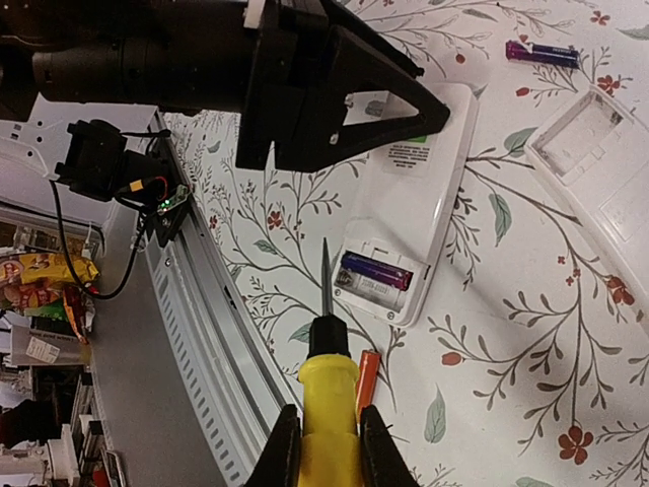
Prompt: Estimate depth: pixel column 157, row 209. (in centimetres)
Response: 37.0 cm

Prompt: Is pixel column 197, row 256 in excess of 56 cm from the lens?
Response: no

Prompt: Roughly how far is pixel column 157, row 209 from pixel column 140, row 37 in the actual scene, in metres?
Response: 0.290 m

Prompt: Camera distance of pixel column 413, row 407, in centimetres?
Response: 16.6 cm

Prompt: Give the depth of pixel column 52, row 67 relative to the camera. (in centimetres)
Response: 10.5 cm

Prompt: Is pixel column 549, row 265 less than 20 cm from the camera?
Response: yes

